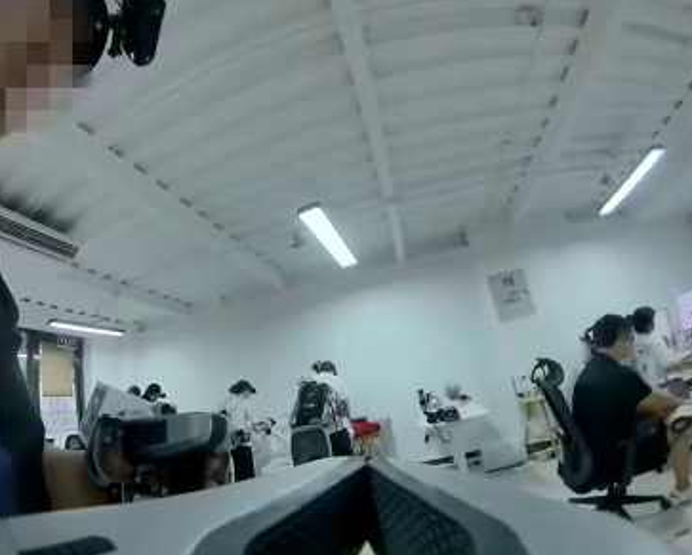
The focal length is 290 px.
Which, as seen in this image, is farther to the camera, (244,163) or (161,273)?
(161,273)

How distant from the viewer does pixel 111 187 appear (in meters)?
2.022

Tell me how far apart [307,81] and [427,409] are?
10.563 ft

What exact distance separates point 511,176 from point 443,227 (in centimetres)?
112.8

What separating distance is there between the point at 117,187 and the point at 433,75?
2350 millimetres

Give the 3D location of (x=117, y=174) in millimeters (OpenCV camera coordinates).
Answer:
(-1638, -777, 1762)

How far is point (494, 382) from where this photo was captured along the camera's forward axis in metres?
3.013

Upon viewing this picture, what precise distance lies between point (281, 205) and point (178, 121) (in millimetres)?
1246

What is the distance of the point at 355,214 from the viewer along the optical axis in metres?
3.149

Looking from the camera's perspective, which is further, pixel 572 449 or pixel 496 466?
pixel 496 466

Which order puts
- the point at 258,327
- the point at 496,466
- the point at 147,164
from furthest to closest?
the point at 258,327
the point at 496,466
the point at 147,164

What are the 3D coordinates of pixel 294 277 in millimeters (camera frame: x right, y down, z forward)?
(-768, -8, 4277)

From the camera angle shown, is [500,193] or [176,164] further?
[500,193]

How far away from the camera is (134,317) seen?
4610mm

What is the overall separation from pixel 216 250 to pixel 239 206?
54.4 centimetres

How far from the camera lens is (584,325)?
9.310 feet

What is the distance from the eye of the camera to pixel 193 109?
165.2 centimetres

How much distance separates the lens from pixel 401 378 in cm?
337.0

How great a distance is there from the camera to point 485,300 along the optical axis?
3.310 metres

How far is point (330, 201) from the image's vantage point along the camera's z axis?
2.867 m

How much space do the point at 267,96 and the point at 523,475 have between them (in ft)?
12.367

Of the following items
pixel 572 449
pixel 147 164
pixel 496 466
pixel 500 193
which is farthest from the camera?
pixel 500 193

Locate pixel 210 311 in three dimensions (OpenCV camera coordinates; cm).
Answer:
(-223.0, 52.4, 449.8)
